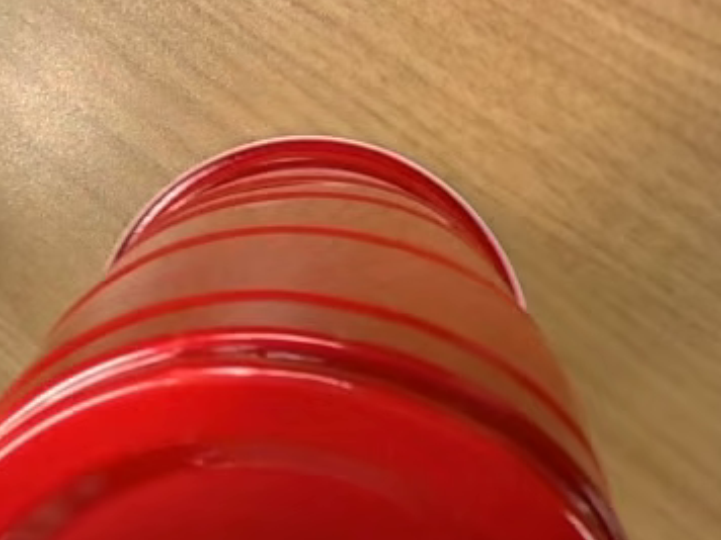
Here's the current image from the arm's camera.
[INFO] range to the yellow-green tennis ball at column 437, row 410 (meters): Not in frame.
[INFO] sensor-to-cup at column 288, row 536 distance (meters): 0.057
